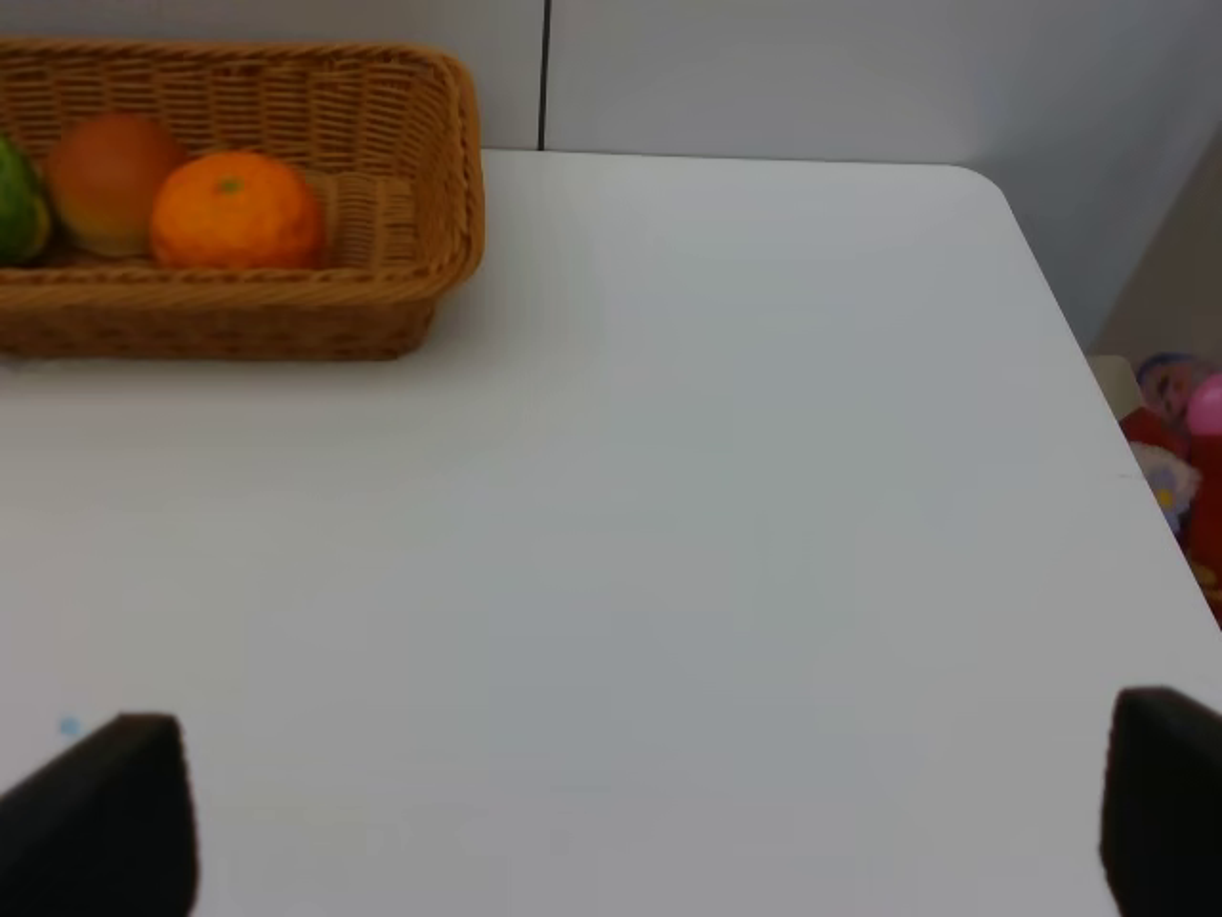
How wide does the red-orange fruit at (x=113, y=176) measure?
A: 251 mm B: 118 mm C: 55 mm D: 536 mm
Answer: C: 55 mm
Straight-line distance, the red-orange fruit at (x=113, y=176) to the orange at (x=235, y=213)?
A: 43 mm B: 68 mm
Answer: B: 68 mm
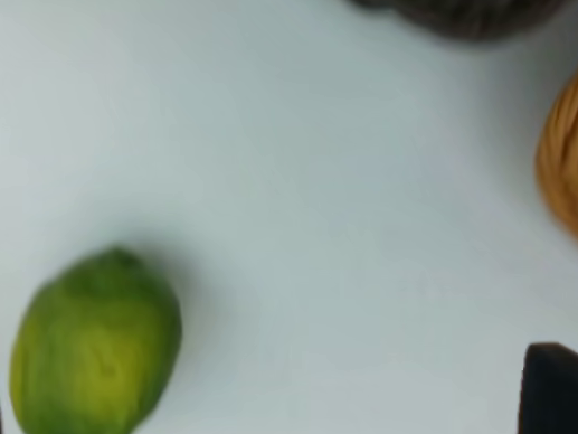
How wide does the green oval fruit at (x=97, y=354) measure?
A: 48 mm B: 174 mm C: 113 mm D: 73 mm
Answer: D: 73 mm
Straight-line distance, the green oval fruit at (x=97, y=354) to the light tan basket at (x=571, y=164)?
A: 175 mm B: 87 mm C: 44 mm
Answer: A: 175 mm
